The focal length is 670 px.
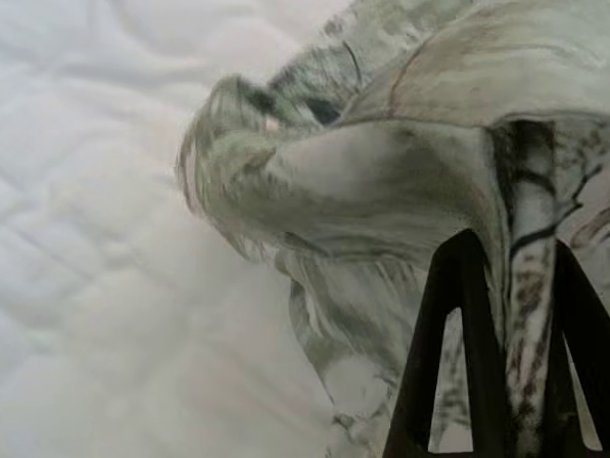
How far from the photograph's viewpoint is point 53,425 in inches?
16.03

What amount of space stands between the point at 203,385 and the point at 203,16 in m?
0.26

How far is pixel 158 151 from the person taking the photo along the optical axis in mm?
454

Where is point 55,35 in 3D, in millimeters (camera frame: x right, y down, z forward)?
(-163, -129, 501)

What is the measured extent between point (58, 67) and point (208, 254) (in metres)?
0.16

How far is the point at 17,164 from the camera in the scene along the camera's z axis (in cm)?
45.9

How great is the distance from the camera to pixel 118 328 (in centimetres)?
43.0

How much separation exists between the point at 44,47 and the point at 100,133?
7.9cm

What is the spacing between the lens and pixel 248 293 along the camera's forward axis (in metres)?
0.42

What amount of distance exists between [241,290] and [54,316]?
0.362 feet

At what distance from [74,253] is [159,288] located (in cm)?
5.4

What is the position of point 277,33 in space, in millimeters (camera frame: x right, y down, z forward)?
(-16, -137, 492)

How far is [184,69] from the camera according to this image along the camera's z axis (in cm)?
48.6

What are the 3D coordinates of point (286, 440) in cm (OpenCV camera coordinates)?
(-1.0, 12.1, 38.0)

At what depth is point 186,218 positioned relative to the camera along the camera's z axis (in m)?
0.45

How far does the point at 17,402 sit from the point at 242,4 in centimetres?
30.1

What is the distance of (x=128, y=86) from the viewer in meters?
0.48

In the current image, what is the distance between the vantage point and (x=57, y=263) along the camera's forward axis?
0.44 m
